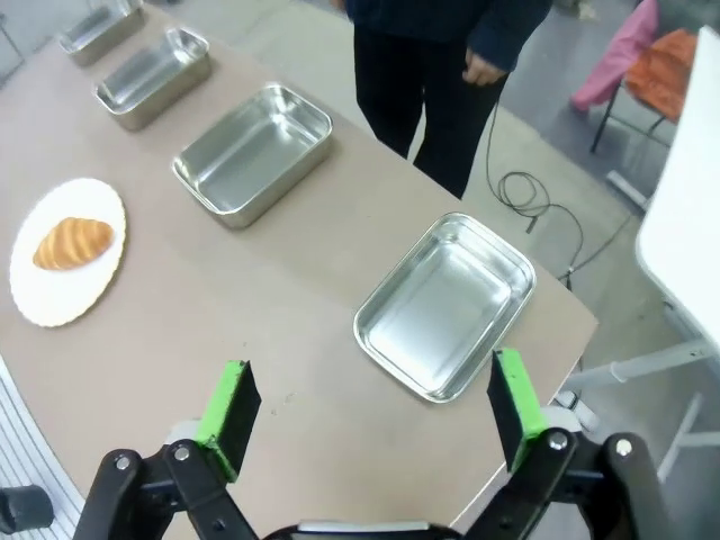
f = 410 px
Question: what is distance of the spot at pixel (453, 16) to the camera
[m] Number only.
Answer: 0.576

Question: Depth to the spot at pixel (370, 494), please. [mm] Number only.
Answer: 375

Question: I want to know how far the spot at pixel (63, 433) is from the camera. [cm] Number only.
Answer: 39.2

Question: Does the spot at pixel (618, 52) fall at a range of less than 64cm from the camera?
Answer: No.

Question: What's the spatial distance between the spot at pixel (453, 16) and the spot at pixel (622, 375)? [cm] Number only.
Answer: 90.4

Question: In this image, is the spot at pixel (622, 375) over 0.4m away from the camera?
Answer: Yes.

